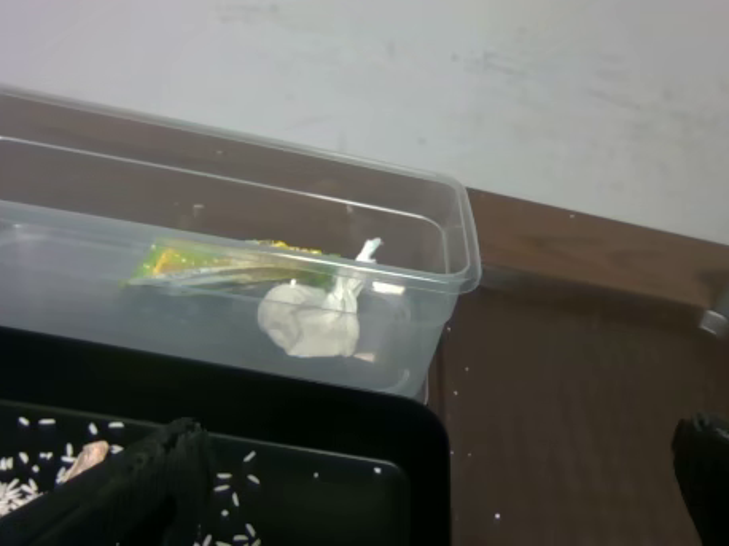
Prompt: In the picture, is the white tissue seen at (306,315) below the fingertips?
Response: No

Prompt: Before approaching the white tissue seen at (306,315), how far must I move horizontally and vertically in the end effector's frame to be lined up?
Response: 6.8 cm to the left, 7.0 cm down

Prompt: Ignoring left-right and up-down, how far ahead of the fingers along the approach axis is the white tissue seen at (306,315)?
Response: 15.4 cm

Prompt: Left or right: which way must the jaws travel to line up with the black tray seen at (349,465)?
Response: Left

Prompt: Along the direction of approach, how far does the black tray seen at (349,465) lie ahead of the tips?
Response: 12.5 cm

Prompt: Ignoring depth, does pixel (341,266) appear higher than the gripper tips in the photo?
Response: Yes

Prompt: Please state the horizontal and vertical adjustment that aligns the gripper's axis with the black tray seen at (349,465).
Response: 4.7 cm to the left, 14.4 cm down

